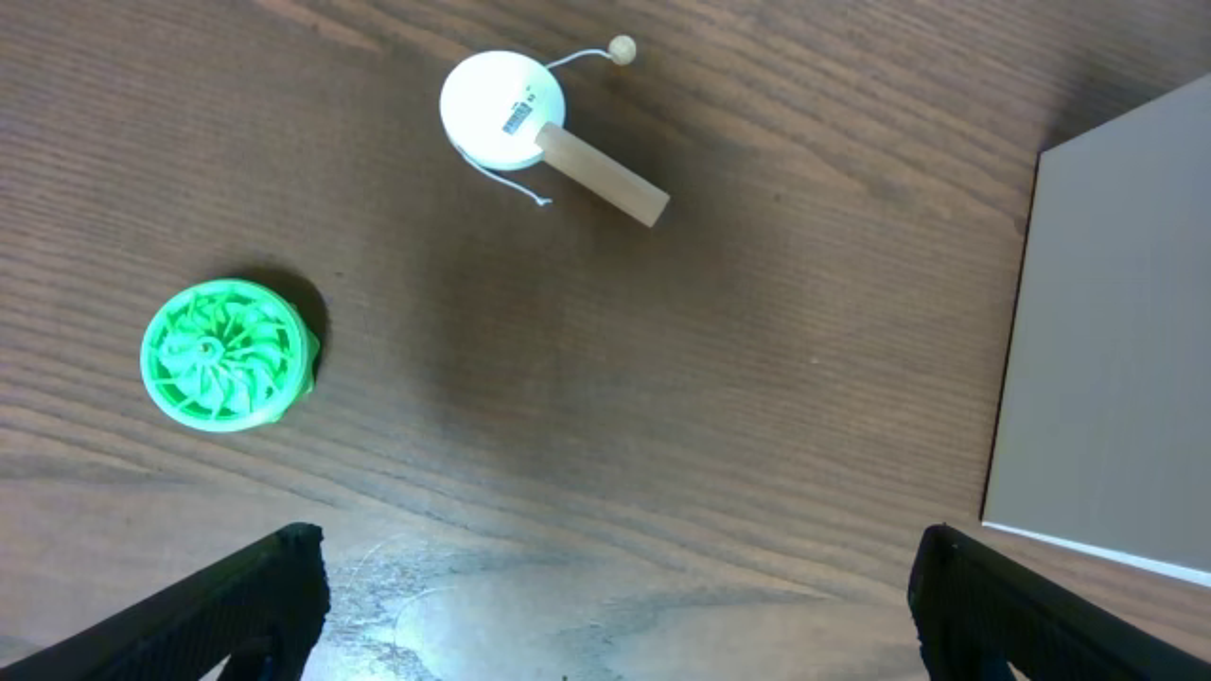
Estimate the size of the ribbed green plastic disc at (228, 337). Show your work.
Real size ≈ 5.1 cm
Edges: (228, 280), (228, 430)
Size in pixels = 430 - 280 = 150 px
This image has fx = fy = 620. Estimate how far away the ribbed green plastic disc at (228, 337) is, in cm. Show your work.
Distance = focal length · real size / size in pixels = 620 · 5.1 / 150 = 21.1 cm
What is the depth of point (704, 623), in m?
0.248
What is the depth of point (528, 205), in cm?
25.3
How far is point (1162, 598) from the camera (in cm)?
28.9
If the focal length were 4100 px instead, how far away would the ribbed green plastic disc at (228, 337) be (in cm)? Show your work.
Distance = focal length · real size / size in pixels = 4100 · 5.1 / 150 = 139.4 cm
